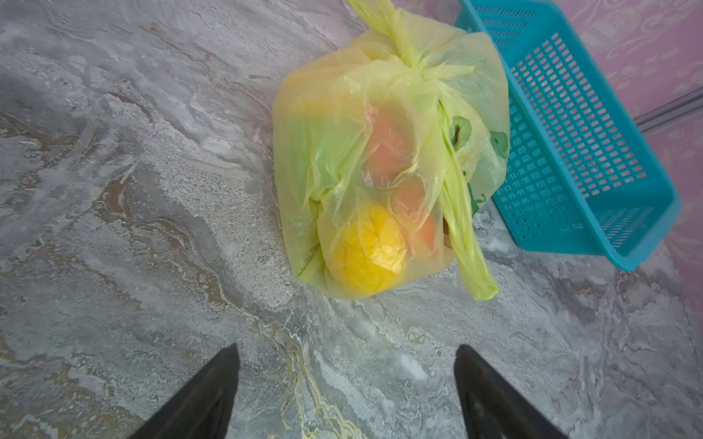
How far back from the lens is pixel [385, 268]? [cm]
20.1
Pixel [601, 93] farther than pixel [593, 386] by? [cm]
5.6
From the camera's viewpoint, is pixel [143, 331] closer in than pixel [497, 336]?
Yep
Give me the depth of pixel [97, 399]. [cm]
16.3
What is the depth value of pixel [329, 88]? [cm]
18.3
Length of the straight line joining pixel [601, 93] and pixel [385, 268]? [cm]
46.6
